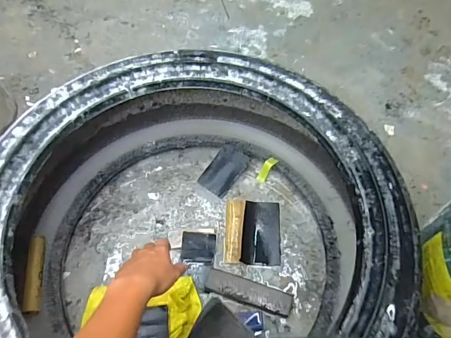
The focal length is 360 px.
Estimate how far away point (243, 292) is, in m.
0.677
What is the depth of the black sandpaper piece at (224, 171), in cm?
81.3
